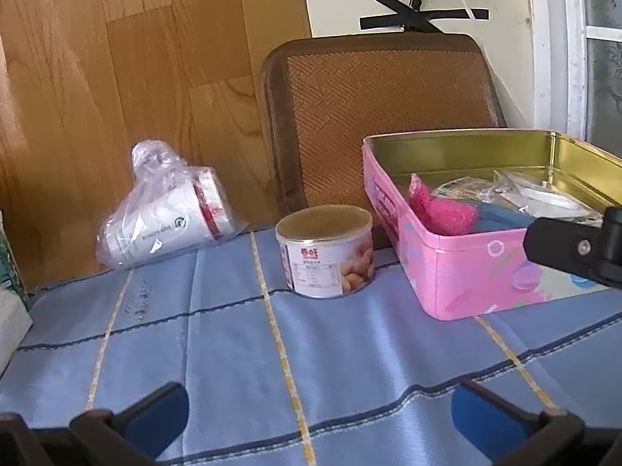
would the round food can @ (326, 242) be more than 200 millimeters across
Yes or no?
no
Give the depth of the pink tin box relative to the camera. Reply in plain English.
Close to 285 millimeters.
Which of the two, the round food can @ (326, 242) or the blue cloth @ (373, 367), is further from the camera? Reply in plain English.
The round food can is the farther one.
